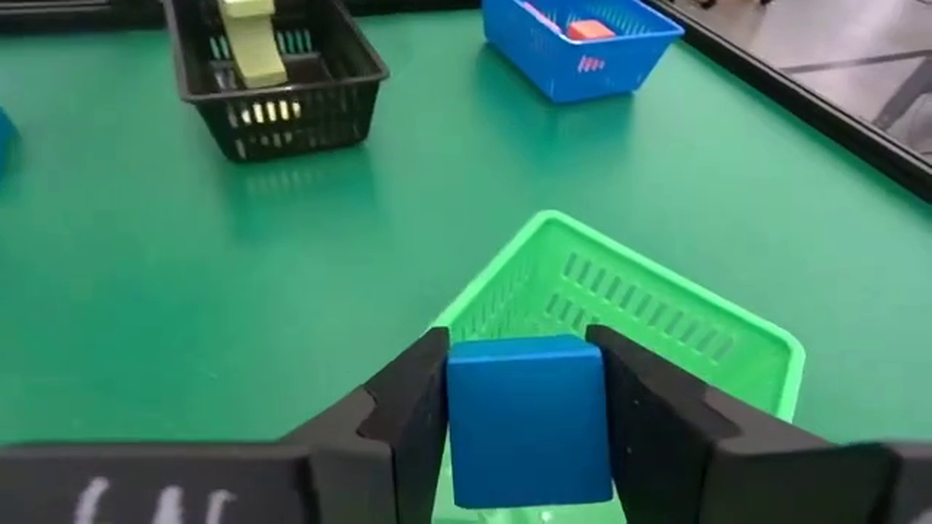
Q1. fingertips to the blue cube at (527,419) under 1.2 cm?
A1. no

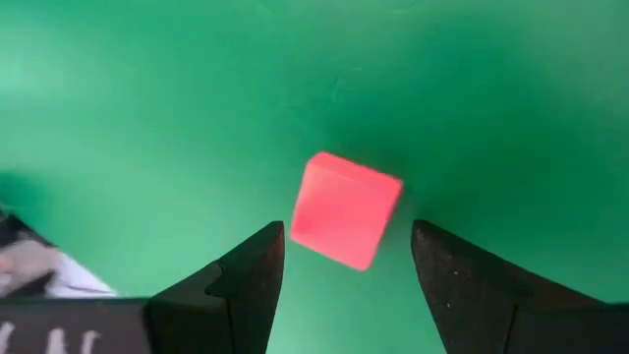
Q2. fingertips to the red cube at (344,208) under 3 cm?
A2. yes

